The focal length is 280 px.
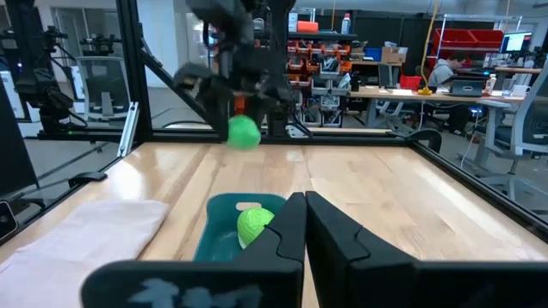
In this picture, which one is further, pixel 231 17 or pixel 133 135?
pixel 133 135

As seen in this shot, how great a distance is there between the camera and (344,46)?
2.120 metres

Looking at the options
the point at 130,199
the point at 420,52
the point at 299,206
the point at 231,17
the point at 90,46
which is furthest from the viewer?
the point at 420,52

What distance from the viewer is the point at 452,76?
2373 millimetres

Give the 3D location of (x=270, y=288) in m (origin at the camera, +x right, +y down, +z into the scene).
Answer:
(0.000, 0.017, 0.035)

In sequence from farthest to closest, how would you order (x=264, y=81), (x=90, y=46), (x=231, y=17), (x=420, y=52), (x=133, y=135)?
1. (x=420, y=52)
2. (x=90, y=46)
3. (x=133, y=135)
4. (x=264, y=81)
5. (x=231, y=17)

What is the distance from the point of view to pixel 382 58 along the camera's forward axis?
3579 mm

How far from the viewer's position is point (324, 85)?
2251mm

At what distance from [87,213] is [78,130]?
0.497 meters

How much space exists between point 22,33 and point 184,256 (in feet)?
2.341

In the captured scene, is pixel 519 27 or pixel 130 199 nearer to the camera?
pixel 130 199

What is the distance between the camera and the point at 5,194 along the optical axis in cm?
212.2

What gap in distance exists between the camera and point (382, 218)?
42.6 centimetres

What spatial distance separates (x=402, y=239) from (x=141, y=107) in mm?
667

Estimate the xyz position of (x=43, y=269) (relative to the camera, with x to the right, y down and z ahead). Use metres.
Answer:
(-0.247, 0.124, 0.297)

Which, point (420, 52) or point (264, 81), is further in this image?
point (420, 52)

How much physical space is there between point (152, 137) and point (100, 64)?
298.4cm

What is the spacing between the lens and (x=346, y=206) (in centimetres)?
46.0

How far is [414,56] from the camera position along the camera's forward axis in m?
3.894

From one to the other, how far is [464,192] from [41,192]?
2.846 meters

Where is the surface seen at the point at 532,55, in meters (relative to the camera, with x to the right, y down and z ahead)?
(3.155, -1.203, 3.348)

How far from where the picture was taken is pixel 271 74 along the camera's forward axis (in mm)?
412

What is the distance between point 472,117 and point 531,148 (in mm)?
1871
